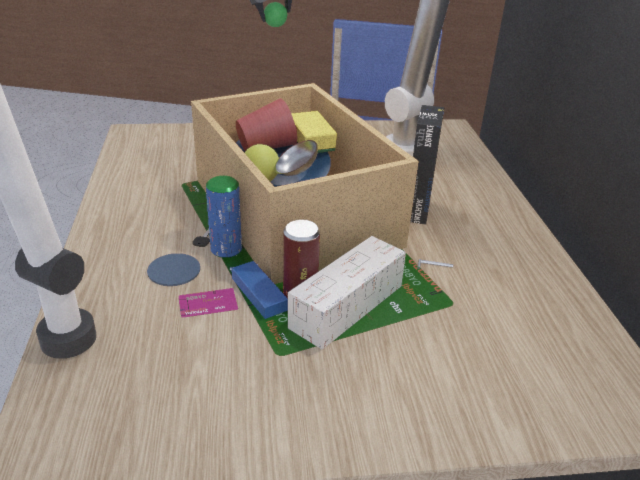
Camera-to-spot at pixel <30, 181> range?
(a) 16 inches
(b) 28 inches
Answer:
(b) 28 inches
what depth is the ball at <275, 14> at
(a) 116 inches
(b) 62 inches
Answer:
(b) 62 inches
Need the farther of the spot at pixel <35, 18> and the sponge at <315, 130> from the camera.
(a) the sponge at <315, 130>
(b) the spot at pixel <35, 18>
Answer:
(b) the spot at pixel <35, 18>
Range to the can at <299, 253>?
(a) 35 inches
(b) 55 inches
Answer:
(a) 35 inches
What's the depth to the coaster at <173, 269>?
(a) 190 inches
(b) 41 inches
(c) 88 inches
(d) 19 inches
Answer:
(b) 41 inches
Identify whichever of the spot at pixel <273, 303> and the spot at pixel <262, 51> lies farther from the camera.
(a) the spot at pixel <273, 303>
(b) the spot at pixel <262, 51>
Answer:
(b) the spot at pixel <262, 51>
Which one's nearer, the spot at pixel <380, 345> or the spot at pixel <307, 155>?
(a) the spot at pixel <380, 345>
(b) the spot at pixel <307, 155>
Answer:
(a) the spot at pixel <380, 345>
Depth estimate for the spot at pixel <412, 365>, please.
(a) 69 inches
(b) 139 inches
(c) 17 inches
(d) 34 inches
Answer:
(d) 34 inches
